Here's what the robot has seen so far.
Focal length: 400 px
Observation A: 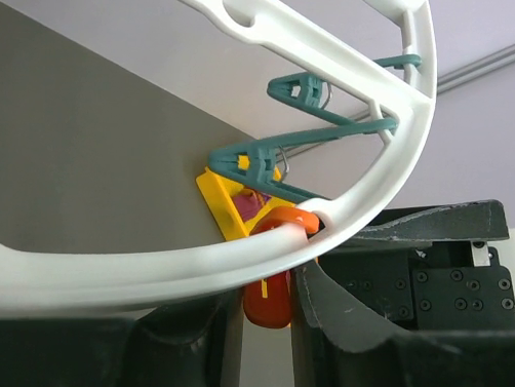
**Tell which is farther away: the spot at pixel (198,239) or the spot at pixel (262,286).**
the spot at pixel (198,239)

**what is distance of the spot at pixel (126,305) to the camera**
78 millimeters

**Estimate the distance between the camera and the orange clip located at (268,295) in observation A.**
112 millimeters

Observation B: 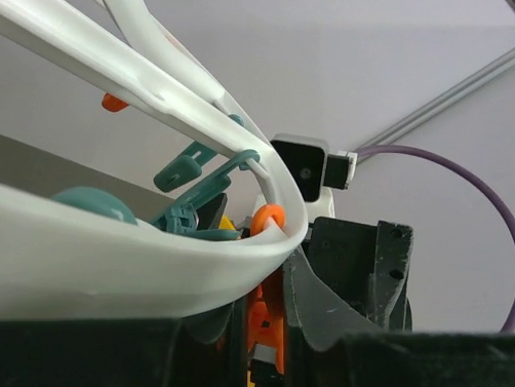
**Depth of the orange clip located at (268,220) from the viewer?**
132 millimeters

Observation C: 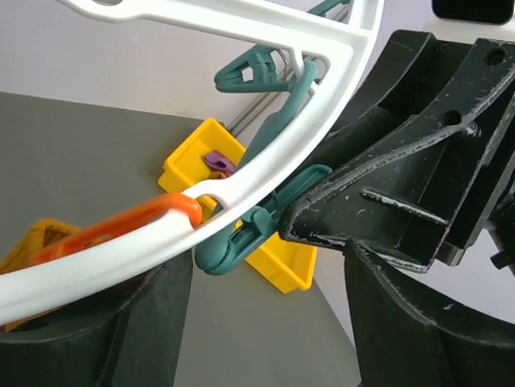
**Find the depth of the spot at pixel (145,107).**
858 millimeters

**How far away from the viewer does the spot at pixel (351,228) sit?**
156 millimeters

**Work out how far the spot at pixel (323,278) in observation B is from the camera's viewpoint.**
243 millimeters

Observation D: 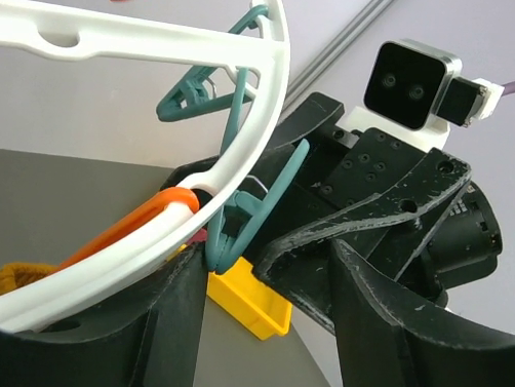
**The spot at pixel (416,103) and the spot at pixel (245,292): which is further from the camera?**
the spot at pixel (245,292)

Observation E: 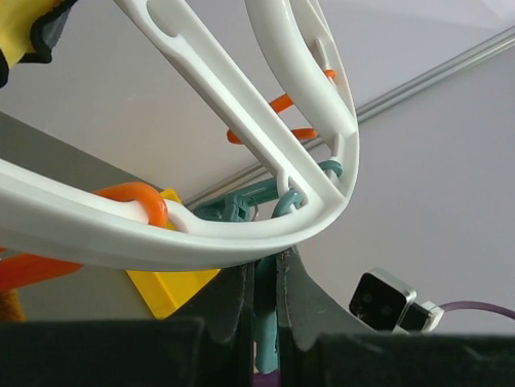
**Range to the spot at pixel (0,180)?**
62 millimeters

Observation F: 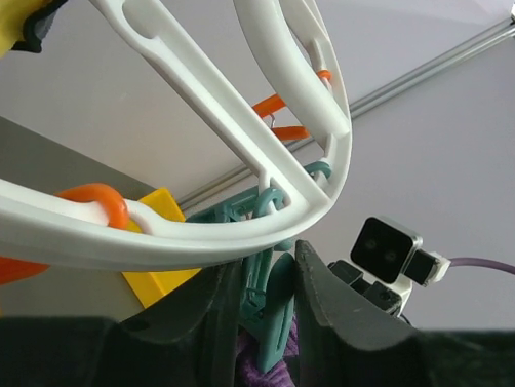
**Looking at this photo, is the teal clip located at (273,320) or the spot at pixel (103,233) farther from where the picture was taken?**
the teal clip located at (273,320)

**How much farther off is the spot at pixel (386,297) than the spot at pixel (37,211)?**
186 millimeters

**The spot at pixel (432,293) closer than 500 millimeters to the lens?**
no

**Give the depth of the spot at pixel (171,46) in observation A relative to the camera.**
719 millimeters

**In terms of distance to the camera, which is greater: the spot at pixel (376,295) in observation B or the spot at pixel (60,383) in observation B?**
the spot at pixel (376,295) in observation B

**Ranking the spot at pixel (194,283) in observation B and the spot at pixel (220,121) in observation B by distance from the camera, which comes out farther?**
the spot at pixel (220,121) in observation B

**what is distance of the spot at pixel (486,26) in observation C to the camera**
189 millimeters

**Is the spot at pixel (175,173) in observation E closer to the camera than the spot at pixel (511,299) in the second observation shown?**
no

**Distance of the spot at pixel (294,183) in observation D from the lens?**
215 millimeters

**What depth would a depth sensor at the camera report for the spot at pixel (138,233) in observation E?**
77 millimeters

